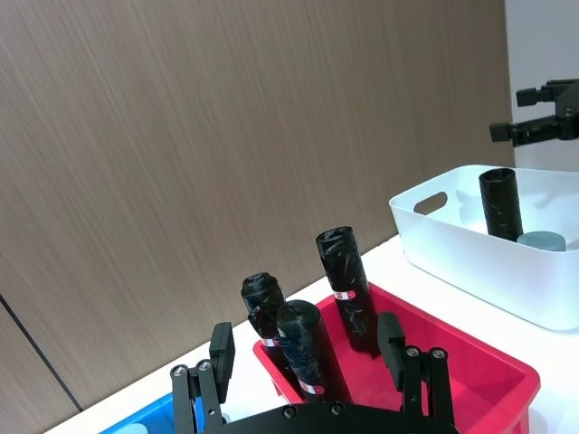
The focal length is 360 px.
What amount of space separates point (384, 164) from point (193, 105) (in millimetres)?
370

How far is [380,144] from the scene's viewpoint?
2.196 feet

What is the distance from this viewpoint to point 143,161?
19.37 inches

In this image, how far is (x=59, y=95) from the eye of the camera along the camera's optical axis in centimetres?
43.6

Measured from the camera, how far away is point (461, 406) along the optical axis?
0.350 metres

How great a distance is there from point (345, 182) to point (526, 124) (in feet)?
1.090

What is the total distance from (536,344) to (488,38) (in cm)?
63.3

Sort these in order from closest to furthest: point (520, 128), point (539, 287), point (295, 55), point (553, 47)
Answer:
point (520, 128) → point (539, 287) → point (295, 55) → point (553, 47)

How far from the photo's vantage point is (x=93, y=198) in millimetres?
472

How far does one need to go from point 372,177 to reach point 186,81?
368mm

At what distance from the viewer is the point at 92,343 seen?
1.651ft

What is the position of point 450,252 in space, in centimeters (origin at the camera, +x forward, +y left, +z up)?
(49.6, -22.1, -5.7)

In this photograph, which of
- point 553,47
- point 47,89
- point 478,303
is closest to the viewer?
point 47,89

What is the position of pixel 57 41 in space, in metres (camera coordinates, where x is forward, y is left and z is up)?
(0.425, 0.282, 0.206)

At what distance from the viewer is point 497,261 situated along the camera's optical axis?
0.421 meters

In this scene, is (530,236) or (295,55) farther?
(295,55)

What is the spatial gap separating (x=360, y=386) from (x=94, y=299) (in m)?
0.373

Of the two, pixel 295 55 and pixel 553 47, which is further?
pixel 553 47

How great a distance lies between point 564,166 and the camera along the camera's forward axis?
0.763 m

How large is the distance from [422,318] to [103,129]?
0.457 m

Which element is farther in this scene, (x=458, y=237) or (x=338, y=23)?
(x=338, y=23)

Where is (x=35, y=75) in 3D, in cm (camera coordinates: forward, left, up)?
(42.2, 30.6, 16.3)

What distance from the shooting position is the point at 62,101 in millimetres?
438
